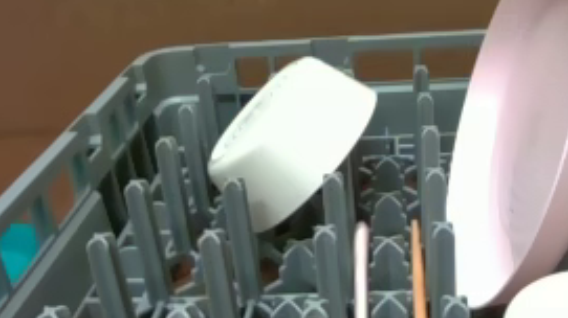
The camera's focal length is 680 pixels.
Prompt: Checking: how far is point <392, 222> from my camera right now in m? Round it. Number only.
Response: 0.44

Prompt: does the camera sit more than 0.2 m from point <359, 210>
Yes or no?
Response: yes

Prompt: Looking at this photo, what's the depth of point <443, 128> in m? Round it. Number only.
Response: 0.53

